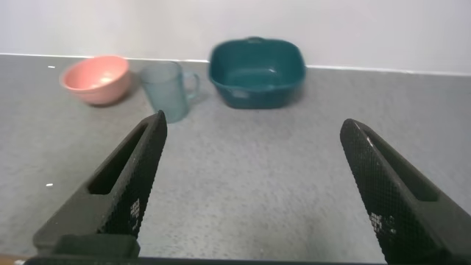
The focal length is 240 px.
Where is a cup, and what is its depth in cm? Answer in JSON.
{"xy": [165, 98], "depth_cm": 47.1}
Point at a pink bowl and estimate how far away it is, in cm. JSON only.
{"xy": [96, 79], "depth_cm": 59.9}
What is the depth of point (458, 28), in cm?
54.1
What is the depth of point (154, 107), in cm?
50.1
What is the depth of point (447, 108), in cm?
52.4
